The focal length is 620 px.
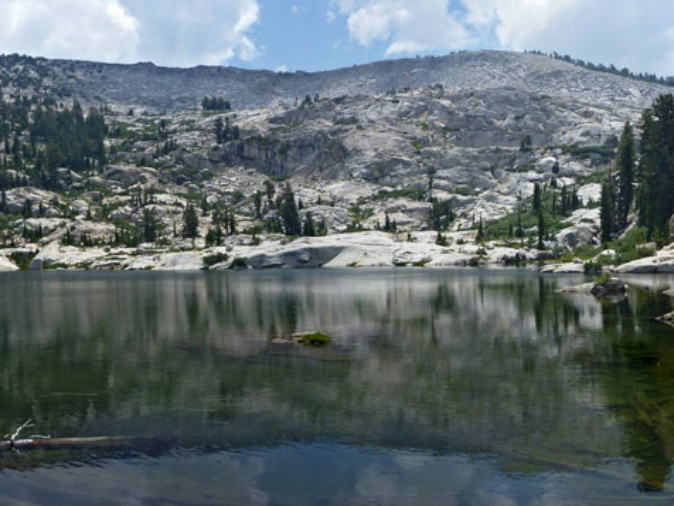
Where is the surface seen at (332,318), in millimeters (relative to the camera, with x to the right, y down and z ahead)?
(-520, 5870, 55470)

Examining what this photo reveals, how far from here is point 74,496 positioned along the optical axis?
51.7 feet

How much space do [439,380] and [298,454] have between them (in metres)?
12.0

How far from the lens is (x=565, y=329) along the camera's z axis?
153 feet

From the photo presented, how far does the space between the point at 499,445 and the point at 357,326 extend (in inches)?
1179

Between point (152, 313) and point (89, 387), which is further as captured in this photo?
point (152, 313)

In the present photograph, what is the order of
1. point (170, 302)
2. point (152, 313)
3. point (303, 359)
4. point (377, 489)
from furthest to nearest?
point (170, 302) → point (152, 313) → point (303, 359) → point (377, 489)

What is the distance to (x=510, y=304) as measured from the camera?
218 ft

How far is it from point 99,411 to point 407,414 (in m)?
12.3

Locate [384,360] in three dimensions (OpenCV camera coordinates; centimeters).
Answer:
(263, 610, 3512)

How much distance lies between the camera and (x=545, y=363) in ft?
111

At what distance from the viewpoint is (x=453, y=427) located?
22268 mm

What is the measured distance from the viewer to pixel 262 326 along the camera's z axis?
49.8m

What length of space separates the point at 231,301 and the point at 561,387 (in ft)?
165

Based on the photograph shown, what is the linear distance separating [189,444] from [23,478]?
5.18 m

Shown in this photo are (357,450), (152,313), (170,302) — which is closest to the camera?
(357,450)

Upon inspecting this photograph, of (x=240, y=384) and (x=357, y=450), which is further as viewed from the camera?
(x=240, y=384)

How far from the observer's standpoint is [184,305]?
226 ft

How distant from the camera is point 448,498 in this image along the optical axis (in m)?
16.0

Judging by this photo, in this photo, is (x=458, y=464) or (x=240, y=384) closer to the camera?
(x=458, y=464)

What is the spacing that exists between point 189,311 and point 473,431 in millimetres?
45826

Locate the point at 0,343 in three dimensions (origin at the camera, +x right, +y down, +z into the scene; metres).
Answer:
(-23.71, 6.40, 41.79)

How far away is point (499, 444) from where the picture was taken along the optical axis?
20.3 meters
